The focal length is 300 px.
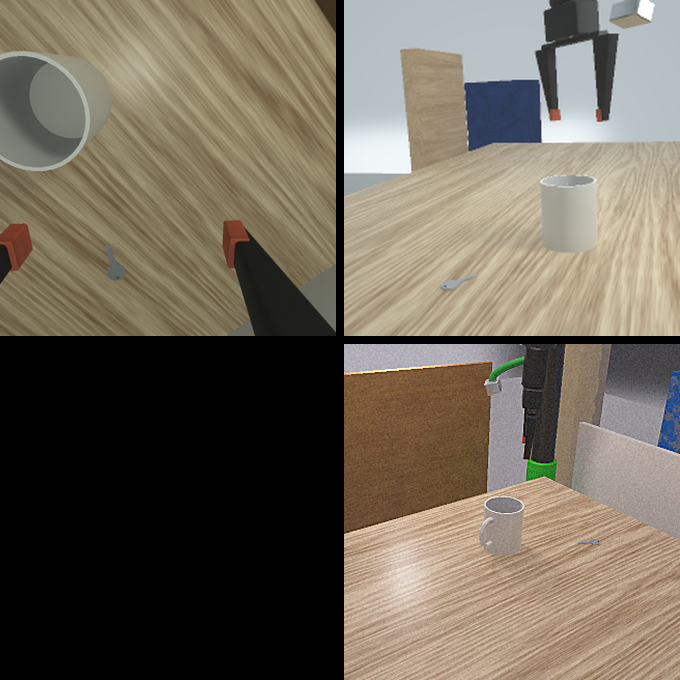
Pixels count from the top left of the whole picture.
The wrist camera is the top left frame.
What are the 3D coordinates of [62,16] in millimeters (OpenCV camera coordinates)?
(-96, -139, 272)

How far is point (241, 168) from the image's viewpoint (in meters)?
0.324

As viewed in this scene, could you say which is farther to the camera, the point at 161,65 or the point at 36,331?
the point at 36,331

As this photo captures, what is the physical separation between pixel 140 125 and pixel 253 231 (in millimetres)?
181

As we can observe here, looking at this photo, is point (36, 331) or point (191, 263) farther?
point (36, 331)

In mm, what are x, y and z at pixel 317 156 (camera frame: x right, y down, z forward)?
(162, -12, 322)

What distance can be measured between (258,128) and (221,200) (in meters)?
0.089

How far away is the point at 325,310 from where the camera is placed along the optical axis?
48.2 centimetres

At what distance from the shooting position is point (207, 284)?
37.4 cm

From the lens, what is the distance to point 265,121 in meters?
0.308

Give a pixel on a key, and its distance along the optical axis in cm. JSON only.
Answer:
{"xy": [114, 266], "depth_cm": 35.9}

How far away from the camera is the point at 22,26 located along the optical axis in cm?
27.4

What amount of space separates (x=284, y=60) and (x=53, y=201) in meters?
0.283

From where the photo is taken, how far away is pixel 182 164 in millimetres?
322

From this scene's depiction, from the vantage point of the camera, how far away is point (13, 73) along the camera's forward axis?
239 millimetres

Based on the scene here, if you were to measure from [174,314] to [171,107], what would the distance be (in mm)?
269

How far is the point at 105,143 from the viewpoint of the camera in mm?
312

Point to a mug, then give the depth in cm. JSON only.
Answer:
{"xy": [34, 105], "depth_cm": 29.4}

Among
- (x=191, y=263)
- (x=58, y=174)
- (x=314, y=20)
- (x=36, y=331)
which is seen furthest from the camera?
(x=36, y=331)
